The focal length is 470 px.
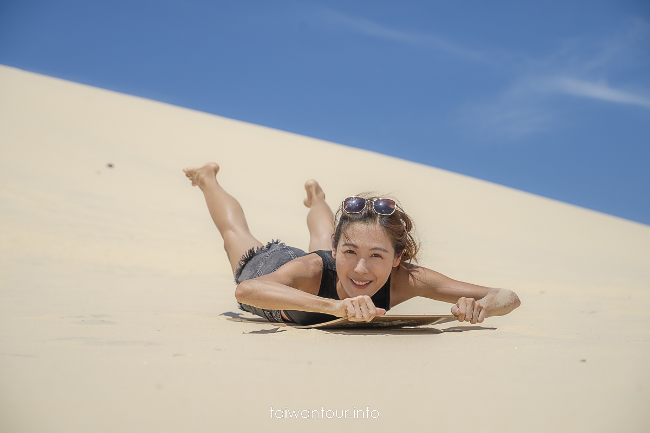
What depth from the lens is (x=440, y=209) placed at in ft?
41.4

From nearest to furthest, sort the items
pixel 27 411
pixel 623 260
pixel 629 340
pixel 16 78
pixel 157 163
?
1. pixel 27 411
2. pixel 629 340
3. pixel 623 260
4. pixel 157 163
5. pixel 16 78

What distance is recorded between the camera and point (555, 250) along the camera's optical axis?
9414 millimetres

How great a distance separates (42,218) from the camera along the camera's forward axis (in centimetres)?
666

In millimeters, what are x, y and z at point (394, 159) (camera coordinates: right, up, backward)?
(2845, 2354, -19422)

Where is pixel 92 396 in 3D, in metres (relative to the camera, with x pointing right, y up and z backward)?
(-0.65, -0.51, -1.33)

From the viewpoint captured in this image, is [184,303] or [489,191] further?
[489,191]

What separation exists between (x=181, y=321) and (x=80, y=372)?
1.22 m

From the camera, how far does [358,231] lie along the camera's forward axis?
243 centimetres

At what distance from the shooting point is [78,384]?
141 centimetres

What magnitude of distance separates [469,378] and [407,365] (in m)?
0.23

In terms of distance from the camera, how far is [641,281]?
21.1 ft

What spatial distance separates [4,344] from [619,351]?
8.11ft

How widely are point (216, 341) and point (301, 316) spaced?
0.65 meters

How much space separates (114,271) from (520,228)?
9.57m

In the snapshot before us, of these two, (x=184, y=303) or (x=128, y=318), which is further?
(x=184, y=303)

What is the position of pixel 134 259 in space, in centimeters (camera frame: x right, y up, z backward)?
(-234, -53, -580)

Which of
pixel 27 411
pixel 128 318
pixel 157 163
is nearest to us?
pixel 27 411

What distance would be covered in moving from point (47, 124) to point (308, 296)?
464 inches

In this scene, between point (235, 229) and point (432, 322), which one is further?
point (235, 229)

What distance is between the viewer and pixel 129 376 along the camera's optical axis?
1485 millimetres

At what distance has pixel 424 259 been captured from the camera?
24.1 ft

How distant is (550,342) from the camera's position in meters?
2.12
